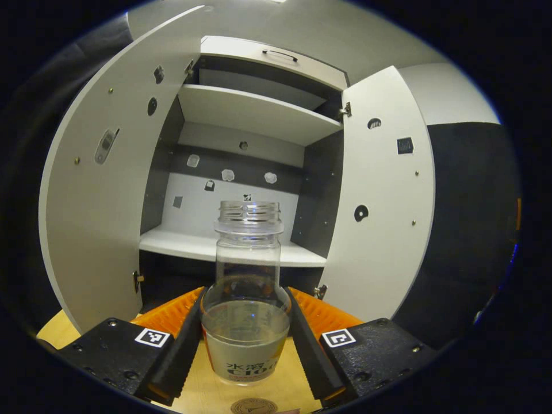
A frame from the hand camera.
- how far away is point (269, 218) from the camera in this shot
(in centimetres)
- ~9.9 cm.
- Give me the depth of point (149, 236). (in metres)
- ~0.371 m.
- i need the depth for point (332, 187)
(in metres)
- ~0.512 m.
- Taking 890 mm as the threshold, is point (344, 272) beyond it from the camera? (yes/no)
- No.
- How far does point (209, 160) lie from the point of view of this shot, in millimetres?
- ~582 mm.
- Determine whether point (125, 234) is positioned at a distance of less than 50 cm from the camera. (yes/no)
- Yes.
